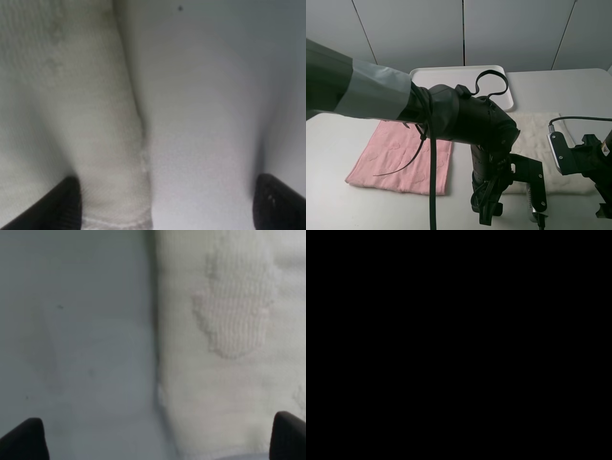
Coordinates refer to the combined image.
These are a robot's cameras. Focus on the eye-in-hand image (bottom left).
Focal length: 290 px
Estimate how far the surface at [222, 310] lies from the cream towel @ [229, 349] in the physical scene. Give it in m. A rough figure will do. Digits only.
0.02
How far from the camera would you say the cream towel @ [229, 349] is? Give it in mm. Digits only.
120
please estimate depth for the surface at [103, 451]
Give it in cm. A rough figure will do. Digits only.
15
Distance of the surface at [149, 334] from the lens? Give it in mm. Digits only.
122
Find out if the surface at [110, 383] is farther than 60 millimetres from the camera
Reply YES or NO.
YES
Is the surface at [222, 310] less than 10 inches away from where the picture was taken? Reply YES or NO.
YES
